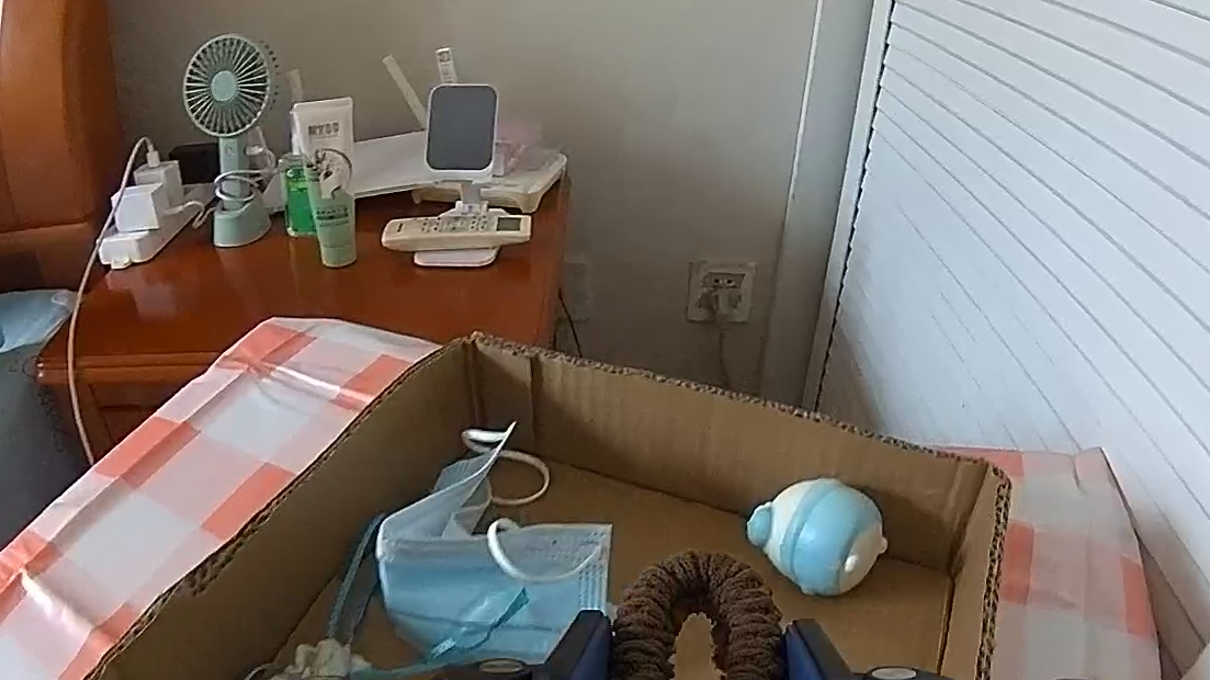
> To pick up the light blue round toy located at (818,535), how wide is it across in cm?
4.8 centimeters or so.
> How far back from the lens is the wooden nightstand located at (312,292) in cm?
It's about 65.2 centimeters away.
> When you look at this photo, can you tell me which of the two, the light blue round toy located at (818,535) or the small fan located at (229,94), is positioned farther away from the camera that took it?
That would be the small fan.
> Estimate the distance between the camera and the cardboard box located at (981,571). Use cm.
The camera is 29.1 centimeters from the cardboard box located at (981,571).
